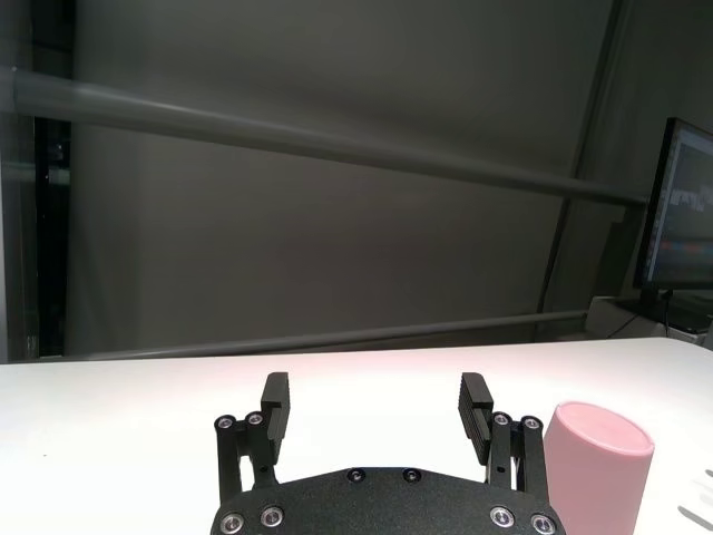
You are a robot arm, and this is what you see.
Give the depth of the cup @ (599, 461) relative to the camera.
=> 22.3cm.
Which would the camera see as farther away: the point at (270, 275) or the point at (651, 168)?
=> The point at (651, 168).
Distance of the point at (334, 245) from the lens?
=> 98.2cm.
